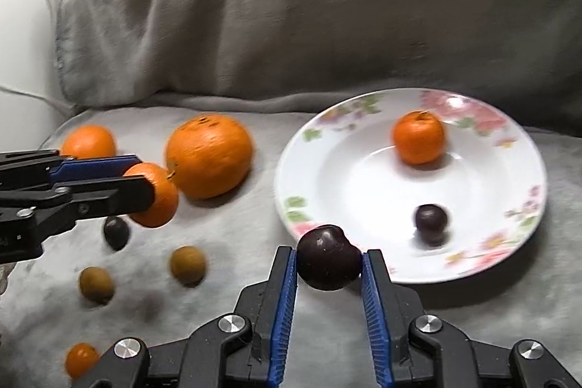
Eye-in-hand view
Q: Advising a photographer using on-camera flash on two matching objects: which risks being overexposed, the dark cherry at x=430, y=219 or the dark plum?
A: the dark plum
Q: Treated as a south-up map, would the small mandarin at x=419, y=137 lie to the north of the dark plum?
A: no
Q: To focus on the dark fruit at x=117, y=232 instead of the dark plum, should a photographer set the lens farther or nearer?
A: farther
Q: If a divider is placed between the dark plum and the dark fruit at x=117, y=232, on which side of it in the image does the dark fruit at x=117, y=232 end up, right or left?
A: left
Q: If this photo were flipped top to bottom, would the dark fruit at x=117, y=232 appear to the right or left of the dark cherry at x=430, y=219?
A: left
Q: If something were placed exactly halfway between the small mandarin at x=419, y=137 and the dark plum, would it appear to the left of the small mandarin at x=419, y=137?
A: yes
